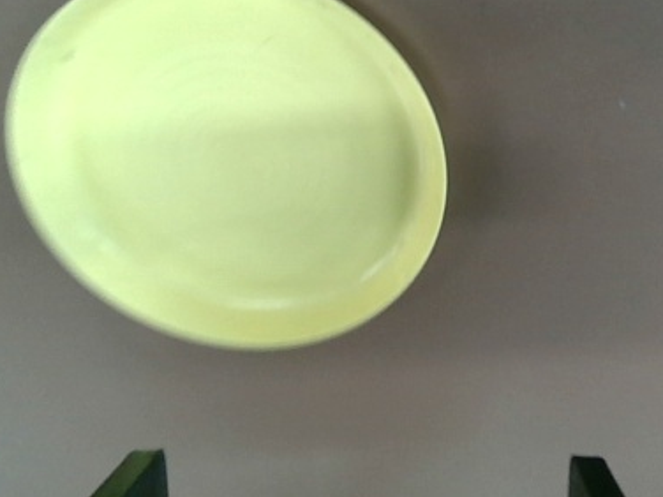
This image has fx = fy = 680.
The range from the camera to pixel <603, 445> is 0.386 metres.
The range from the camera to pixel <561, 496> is 0.413 metres.
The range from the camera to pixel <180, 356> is 0.385 metres.
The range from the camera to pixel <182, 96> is 0.299 metres.
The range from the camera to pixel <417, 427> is 0.395 metres.
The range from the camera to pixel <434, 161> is 0.293 metres.
